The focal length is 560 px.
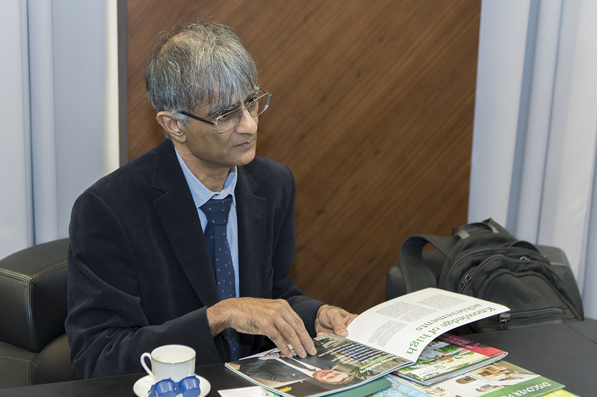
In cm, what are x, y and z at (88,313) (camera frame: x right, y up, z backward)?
(-47, -26, -124)

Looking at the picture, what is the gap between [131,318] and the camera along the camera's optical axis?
1.27m

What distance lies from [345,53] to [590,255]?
4.84 feet

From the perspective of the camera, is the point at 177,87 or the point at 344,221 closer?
the point at 177,87

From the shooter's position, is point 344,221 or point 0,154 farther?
point 344,221

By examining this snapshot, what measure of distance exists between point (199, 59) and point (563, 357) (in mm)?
1056

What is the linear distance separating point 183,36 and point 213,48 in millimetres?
100

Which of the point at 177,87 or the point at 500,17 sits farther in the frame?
the point at 500,17

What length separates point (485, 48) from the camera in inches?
100

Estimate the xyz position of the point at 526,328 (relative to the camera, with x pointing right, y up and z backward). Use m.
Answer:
(0.56, -0.32, -1.39)

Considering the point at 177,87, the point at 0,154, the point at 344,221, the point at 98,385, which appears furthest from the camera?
the point at 344,221

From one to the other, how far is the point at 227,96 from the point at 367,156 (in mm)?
1017

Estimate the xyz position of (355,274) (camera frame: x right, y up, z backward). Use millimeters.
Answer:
(240, -318, -2342)

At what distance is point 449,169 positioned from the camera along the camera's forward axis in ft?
7.96

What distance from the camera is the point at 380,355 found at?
3.64 ft

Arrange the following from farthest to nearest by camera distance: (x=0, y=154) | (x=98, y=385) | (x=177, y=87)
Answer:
(x=0, y=154)
(x=177, y=87)
(x=98, y=385)

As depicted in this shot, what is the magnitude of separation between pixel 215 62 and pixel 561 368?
1.01m

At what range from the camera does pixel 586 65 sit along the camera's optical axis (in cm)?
240

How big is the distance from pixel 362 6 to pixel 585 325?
1.38m

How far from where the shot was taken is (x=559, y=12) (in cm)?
244

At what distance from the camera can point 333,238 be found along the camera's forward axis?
7.49 feet

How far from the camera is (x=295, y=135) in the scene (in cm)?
214

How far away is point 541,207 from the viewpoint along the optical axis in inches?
102
